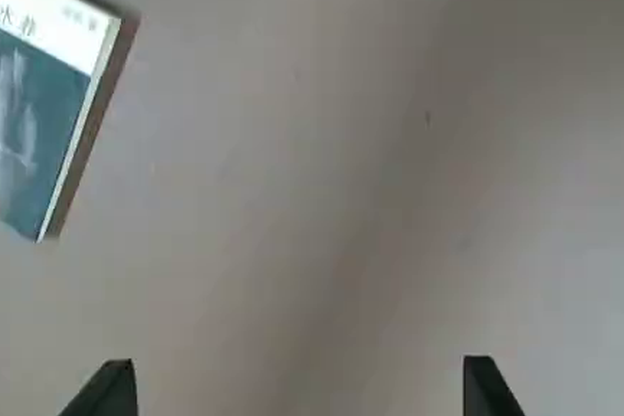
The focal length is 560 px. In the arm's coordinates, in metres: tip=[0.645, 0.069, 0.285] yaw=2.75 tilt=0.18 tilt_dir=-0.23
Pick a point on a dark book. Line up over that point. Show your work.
Dark book: at (9, 88)
Where the gripper would land: (391, 183)
Offset right in the image ≈ -0.315 m
Offset up in the image ≈ 0.076 m
Image right, in the arm's axes = (cos(yaw), sin(yaw)) = (cos(2.75), sin(2.75)) = (-0.924, 0.382)
Image up, in the arm's axes = (-sin(yaw), cos(yaw)) = (-0.382, -0.924)
Move = offset right · image right + offset up · image up = -0.315 · (-0.924, 0.382) + 0.076 · (-0.382, -0.924) = (0.262, -0.191) m
Goal = tip + move = (0.645, 0.069) + (0.262, -0.191) = (0.907, -0.122) m
Distance to move = √(0.262² + (-0.191)²) = 0.324 m
Lined up before moving (within 0.02 m)? 0.324 ≥ 0.02, so no
